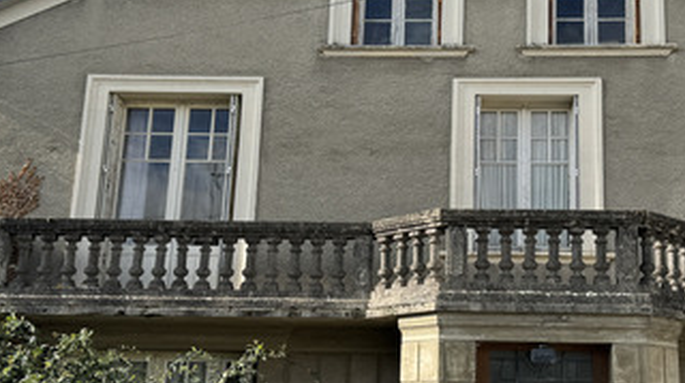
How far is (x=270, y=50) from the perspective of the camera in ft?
39.6

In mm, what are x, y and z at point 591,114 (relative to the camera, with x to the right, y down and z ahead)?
(2848, -876, 11371)

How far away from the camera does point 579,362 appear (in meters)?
9.43

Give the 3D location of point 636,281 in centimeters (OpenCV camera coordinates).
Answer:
(273, 83, 915)

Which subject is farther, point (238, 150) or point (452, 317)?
point (238, 150)

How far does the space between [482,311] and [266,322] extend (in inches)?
102

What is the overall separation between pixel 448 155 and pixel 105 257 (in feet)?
12.9

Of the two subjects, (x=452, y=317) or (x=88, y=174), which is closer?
(x=452, y=317)

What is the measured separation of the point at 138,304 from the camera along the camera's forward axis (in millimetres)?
10409

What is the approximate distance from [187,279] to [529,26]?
16.1 ft

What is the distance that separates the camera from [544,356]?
9.41m

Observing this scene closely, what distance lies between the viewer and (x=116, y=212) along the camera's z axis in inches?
469

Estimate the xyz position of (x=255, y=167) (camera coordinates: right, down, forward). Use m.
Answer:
(-0.98, -0.26, 11.57)

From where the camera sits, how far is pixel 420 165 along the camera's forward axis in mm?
11383

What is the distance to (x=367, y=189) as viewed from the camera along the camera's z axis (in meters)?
11.4

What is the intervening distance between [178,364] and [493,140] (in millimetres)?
4683

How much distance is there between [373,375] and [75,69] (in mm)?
5160

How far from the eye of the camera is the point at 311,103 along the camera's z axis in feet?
38.7

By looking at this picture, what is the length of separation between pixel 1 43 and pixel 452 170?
18.7 feet

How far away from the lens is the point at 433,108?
1160 centimetres
